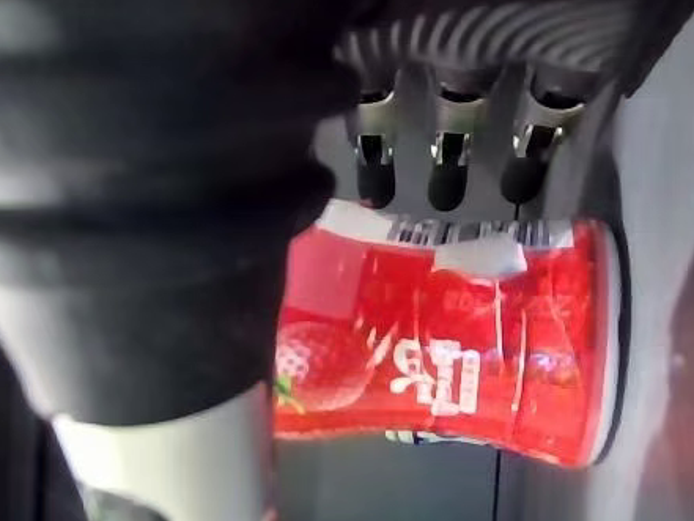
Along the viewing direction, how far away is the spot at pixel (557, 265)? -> 11.2 cm
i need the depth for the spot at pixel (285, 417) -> 12.1 cm
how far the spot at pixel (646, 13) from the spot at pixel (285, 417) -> 11.1 cm
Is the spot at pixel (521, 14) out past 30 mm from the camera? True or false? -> true
